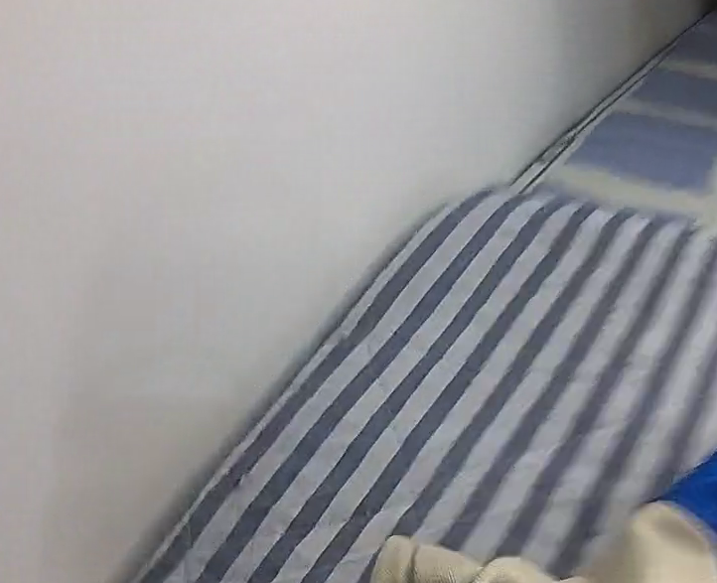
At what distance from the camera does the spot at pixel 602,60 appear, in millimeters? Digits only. 611
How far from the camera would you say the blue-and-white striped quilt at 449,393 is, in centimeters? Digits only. 30
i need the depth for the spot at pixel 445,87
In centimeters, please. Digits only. 43
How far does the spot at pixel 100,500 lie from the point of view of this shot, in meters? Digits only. 0.29
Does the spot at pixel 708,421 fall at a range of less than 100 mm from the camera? No
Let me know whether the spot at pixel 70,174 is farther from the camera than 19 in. No
